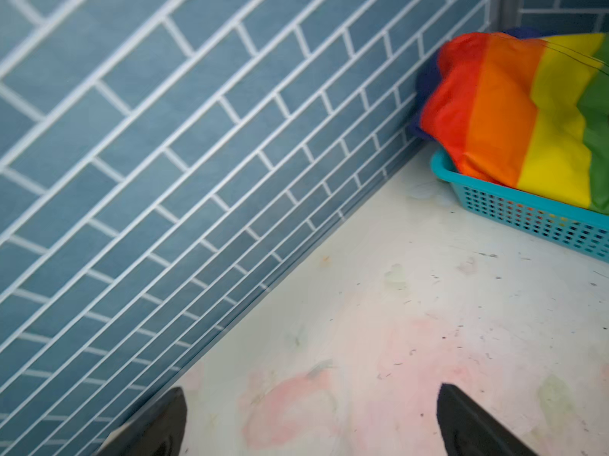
> At what distance from the camera does the spot at pixel (521, 228) appear?
1: 14 in
2: 20 in
1
> Which of the two, the spot at pixel (91, 308) or the spot at pixel (46, 264), is further from the camera?
1: the spot at pixel (46, 264)
2: the spot at pixel (91, 308)
2
> What is the depth value of the spot at pixel (98, 116)?
1: 11 in
2: 6 in
1
